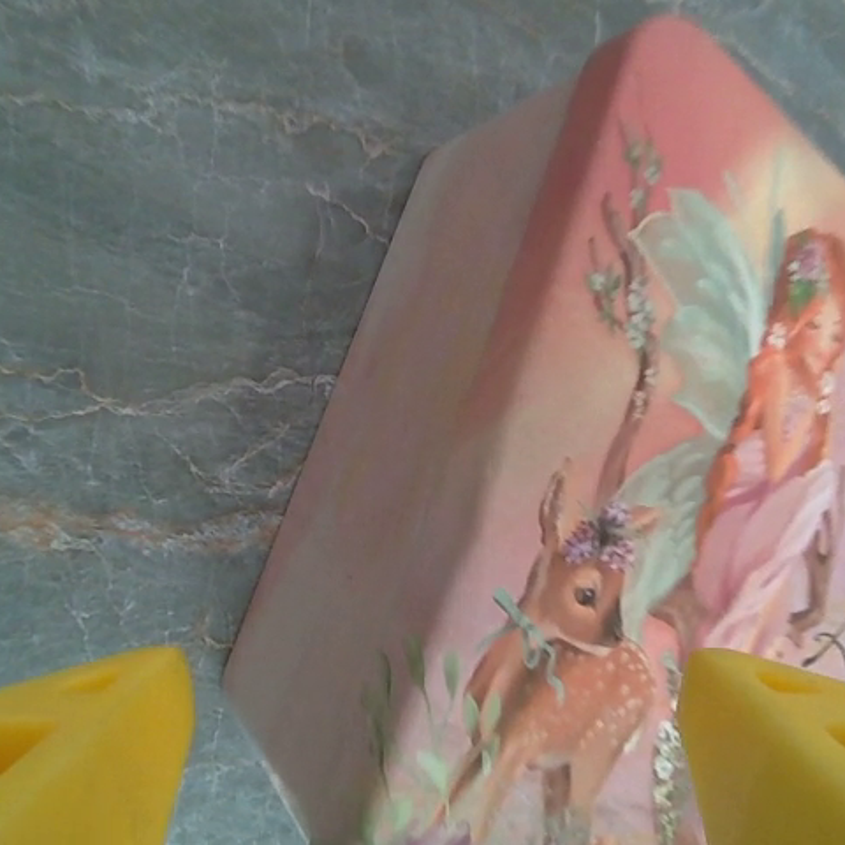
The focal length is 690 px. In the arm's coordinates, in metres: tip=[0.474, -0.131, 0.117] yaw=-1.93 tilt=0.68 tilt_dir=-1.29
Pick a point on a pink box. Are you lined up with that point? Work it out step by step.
Pink box: pixel (611, 440)
Where the gripper would land if it went straight down: (226, 539)
Gap right in the picture: about 0.048 m
Gap up in the picture: about 0.028 m
Picture right, in the arm's axes = (cos(yaw), sin(yaw)) = (cos(-1.93), sin(-1.93)) = (-0.352, -0.936)
Picture up, in the arm's axes = (-sin(yaw), cos(yaw)) = (0.936, -0.352)
Move = gap right * picture right + gap up * picture up = 0.048 * (-0.352, -0.936) + 0.028 * (0.936, -0.352) = (0.009, -0.055) m
Goal = tip + move = (0.474, -0.131) + (0.009, -0.055) = (0.483, -0.186) m
Length of the move = sqrt(0.009^2 + (-0.055)^2) = 0.056 m
Lined up (within 0.02 m)? 0.056 >= 0.02, so no
